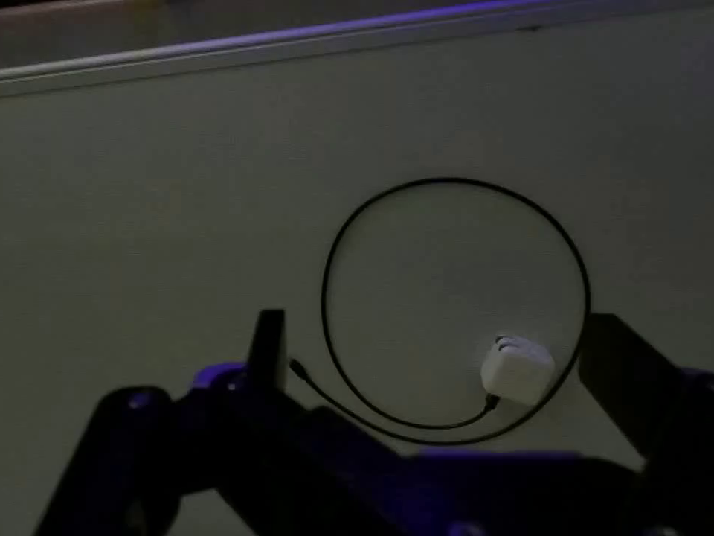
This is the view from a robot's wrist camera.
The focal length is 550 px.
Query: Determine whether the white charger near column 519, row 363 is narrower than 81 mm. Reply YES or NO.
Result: YES
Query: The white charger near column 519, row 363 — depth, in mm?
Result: Maybe 434 mm.
